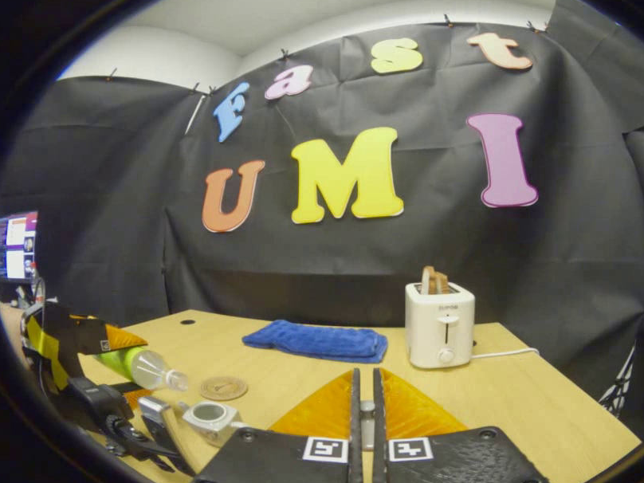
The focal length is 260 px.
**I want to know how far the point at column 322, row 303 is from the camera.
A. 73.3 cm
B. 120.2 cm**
A.

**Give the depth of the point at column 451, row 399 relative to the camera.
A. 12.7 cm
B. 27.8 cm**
B.

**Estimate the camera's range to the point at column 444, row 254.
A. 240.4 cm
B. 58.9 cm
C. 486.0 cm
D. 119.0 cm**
B.

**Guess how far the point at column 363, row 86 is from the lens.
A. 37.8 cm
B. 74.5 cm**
B.

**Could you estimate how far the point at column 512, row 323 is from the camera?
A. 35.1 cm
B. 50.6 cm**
B.

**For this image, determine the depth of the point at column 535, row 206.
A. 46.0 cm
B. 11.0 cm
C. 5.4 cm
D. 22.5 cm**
A.

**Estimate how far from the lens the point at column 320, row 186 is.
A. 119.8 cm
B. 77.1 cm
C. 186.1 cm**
B.

